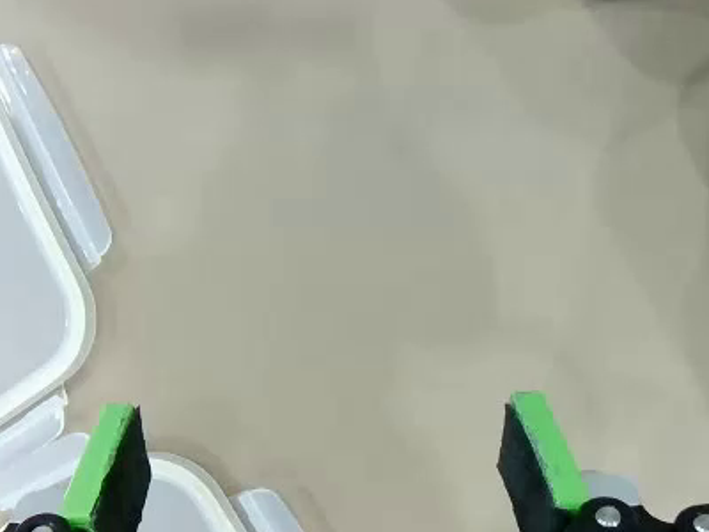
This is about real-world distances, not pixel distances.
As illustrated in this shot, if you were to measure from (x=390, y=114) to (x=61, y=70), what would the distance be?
6.09 inches

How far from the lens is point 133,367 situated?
0.842 ft

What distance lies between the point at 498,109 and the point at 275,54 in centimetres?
9.7

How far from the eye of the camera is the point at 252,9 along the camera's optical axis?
0.265 meters

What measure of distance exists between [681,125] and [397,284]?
14.2 cm

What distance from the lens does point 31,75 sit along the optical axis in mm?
266

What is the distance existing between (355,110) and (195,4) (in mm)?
90

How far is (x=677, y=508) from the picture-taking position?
0.782 ft

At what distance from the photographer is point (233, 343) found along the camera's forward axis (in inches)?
10.04

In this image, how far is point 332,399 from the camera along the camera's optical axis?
0.251 meters

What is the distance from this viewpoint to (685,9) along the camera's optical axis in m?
0.254

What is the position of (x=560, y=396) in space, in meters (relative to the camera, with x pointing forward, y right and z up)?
(0.246, 0.083, -0.052)

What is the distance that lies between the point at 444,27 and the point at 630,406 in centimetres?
17.6

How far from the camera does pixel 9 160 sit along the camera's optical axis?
0.260 m

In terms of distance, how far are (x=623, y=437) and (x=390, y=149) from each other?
0.499 ft

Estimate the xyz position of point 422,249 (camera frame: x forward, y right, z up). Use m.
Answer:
(0.253, 0.027, 0.007)

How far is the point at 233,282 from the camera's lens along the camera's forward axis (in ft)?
0.842

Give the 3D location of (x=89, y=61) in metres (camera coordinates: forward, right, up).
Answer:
(0.268, -0.122, 0.094)
